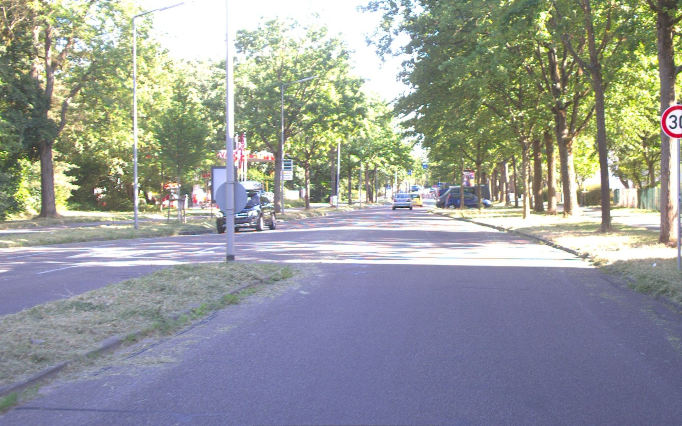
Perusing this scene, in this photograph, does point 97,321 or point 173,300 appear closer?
point 97,321

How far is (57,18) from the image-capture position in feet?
173

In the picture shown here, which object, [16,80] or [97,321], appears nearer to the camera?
[97,321]

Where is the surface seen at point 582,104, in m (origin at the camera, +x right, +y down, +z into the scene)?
(10.22, -4.33, 51.00)

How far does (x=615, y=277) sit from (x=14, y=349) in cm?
1343

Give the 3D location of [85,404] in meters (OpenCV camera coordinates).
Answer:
(-1.80, 1.38, 8.65)

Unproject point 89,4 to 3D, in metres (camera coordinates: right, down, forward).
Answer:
(-10.91, -8.91, 53.33)

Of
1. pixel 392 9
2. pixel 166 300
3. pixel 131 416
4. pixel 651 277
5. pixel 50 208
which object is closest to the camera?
pixel 131 416

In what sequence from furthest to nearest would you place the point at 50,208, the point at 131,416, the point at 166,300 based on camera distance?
1. the point at 50,208
2. the point at 166,300
3. the point at 131,416

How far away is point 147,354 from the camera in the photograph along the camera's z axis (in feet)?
36.8

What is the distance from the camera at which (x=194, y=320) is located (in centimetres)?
1371

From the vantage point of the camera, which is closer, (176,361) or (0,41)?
(176,361)

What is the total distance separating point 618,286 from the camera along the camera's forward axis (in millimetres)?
19426

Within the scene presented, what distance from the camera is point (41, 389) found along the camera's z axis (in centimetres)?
913

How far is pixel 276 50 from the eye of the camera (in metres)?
77.7

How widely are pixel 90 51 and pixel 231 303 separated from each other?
48898 millimetres

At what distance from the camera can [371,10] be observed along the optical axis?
52.4 m

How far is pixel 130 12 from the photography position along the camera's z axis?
179 ft

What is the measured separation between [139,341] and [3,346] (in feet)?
5.52

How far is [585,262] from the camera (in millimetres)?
25502

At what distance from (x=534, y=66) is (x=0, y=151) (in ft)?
78.9

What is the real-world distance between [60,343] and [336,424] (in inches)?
155

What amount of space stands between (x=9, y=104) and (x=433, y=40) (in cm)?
1906
